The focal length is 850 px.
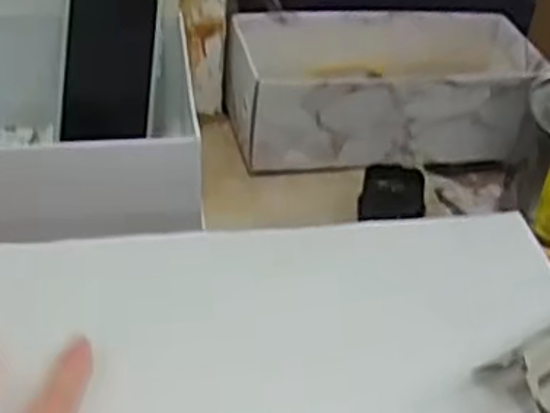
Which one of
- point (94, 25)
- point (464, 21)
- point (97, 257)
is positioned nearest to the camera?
point (97, 257)

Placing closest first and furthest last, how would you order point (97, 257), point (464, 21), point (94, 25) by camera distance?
1. point (97, 257)
2. point (94, 25)
3. point (464, 21)

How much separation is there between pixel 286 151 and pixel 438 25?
8.29 inches

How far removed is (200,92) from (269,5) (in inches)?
6.19

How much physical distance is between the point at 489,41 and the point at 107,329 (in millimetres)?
480

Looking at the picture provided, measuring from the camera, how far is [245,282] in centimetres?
56.5

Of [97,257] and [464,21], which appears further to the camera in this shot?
[464,21]

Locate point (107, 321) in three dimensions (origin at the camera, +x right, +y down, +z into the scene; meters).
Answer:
(-0.106, 0.073, 0.535)

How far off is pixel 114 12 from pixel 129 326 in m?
0.29

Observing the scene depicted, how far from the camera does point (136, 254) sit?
0.55 meters

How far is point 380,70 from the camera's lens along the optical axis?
32.53 inches

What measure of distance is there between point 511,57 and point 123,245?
1.436 ft

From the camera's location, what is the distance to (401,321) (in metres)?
0.55

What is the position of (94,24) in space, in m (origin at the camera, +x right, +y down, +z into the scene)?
(-0.148, -0.149, 0.702)

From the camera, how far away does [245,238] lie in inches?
22.37

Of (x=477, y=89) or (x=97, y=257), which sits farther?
(x=477, y=89)

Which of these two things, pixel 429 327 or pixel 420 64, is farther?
pixel 420 64

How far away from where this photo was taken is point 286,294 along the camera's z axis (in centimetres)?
56.4

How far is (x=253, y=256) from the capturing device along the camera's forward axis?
56.7 centimetres

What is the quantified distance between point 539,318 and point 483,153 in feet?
0.83

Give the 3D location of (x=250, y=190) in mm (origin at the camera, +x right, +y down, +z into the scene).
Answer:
(-22, -14, 748)

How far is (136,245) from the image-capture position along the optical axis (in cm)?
55.1

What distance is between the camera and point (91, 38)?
0.70 meters
